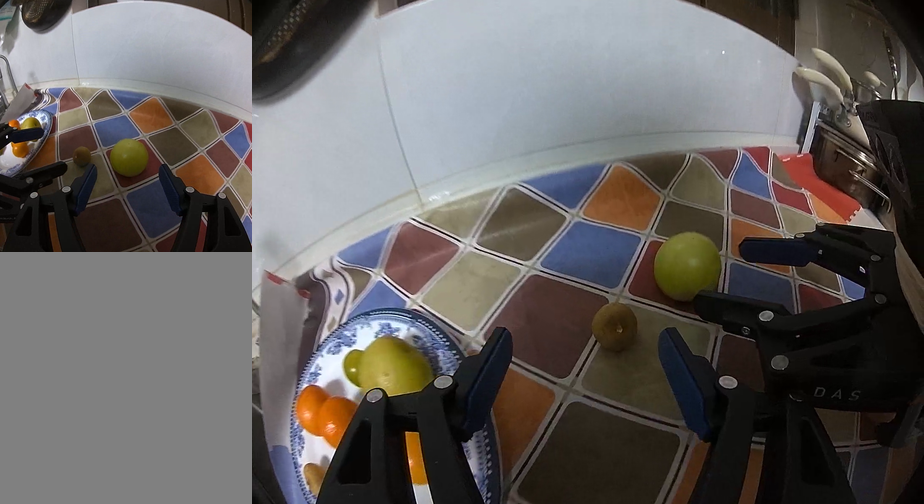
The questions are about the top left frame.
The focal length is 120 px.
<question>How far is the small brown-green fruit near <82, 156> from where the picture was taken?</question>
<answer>15.4 centimeters</answer>
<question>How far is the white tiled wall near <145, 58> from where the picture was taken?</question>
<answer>21.4 centimeters</answer>
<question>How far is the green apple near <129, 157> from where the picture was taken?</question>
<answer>13.5 centimeters</answer>
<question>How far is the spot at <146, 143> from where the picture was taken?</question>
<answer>19.8 centimeters</answer>
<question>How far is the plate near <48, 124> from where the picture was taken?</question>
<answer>22.3 centimeters</answer>
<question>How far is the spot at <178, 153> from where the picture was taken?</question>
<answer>18.0 centimeters</answer>
